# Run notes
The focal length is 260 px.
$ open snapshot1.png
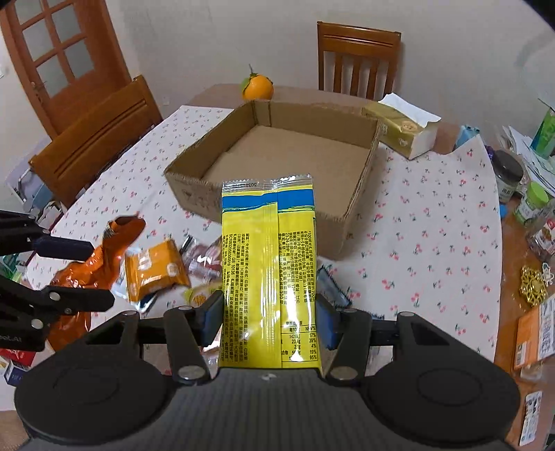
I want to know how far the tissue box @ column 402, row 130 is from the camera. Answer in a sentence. It's 39.1 cm away.
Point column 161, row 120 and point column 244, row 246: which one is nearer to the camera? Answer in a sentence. The nearer one is point column 244, row 246.
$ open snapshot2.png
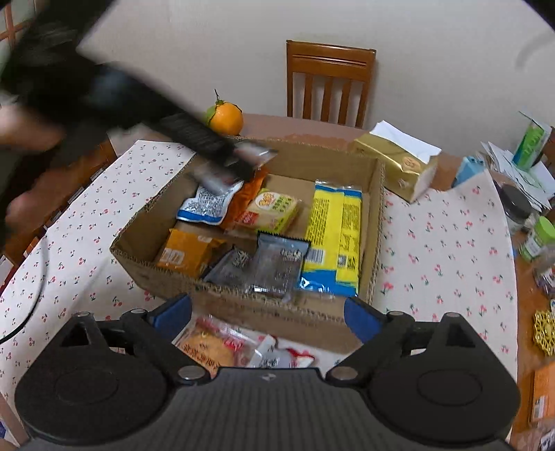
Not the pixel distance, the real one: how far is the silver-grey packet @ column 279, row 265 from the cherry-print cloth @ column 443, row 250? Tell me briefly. About 24.7 cm, straight-line.
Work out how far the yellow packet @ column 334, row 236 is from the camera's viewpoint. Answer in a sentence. It's roughly 29.1 cm from the lens.
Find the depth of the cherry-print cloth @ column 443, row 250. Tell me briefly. Around 31.0 cm.
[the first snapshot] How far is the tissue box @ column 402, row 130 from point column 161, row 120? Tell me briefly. Just about 63.7 cm.
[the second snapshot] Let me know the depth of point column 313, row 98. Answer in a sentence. That's 107.0 cm.
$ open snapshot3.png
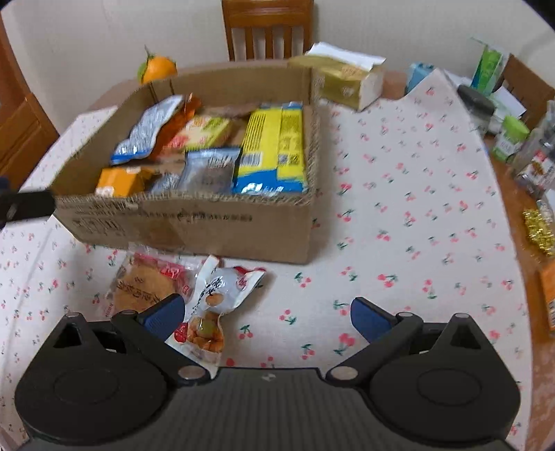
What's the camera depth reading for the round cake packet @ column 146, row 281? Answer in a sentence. The depth is 18.9 cm.
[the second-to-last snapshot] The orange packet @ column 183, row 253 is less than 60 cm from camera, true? Yes.
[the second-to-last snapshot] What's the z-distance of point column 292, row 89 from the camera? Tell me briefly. Around 103.4 cm.
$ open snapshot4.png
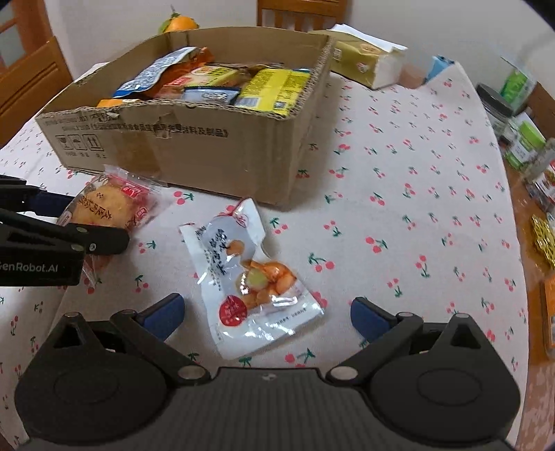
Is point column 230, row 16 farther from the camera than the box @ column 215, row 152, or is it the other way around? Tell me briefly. Looks like point column 230, row 16.
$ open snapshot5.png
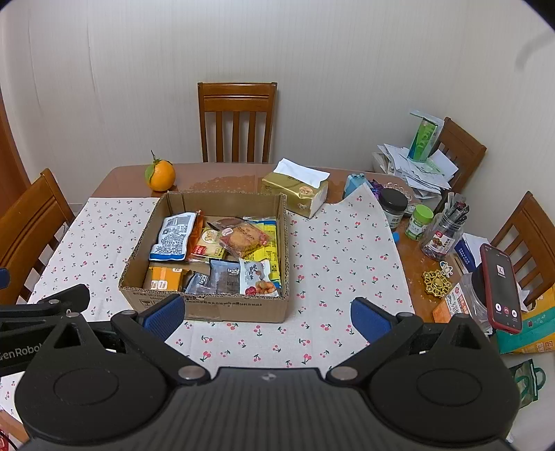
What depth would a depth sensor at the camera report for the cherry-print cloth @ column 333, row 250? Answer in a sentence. It's 52.5 cm away.
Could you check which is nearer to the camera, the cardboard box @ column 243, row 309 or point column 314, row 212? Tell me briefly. Should be the cardboard box @ column 243, row 309.
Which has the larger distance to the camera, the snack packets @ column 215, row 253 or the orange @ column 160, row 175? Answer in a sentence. The more distant is the orange.
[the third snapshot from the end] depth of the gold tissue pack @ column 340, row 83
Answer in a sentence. Its depth is about 31.8 cm.
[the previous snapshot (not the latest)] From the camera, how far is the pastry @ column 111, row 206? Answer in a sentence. It's 16.2 cm away.
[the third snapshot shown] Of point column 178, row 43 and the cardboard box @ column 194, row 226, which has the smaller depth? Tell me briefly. Should be the cardboard box @ column 194, row 226.
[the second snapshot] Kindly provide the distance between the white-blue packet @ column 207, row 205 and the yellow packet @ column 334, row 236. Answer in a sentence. I get 16.2 cm.
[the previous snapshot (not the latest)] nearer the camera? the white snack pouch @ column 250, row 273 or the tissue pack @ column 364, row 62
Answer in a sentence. The closer one is the white snack pouch.
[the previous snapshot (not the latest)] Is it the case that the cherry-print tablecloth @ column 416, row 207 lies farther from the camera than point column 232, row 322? Yes.
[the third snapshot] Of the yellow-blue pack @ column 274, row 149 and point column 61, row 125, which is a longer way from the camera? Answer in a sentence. Point column 61, row 125, it's more distant.
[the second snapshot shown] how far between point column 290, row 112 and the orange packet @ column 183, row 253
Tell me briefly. Straight line: 105.7 cm.
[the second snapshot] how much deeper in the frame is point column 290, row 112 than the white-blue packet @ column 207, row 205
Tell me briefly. 78.9 cm more distance.
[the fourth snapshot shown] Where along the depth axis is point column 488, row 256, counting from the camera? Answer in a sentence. That's 17.3 cm.
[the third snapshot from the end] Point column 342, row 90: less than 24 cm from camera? No.
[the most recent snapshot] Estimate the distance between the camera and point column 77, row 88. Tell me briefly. Depth: 102.2 cm.
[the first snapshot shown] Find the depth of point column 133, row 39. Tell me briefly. 134.3 cm, roughly.
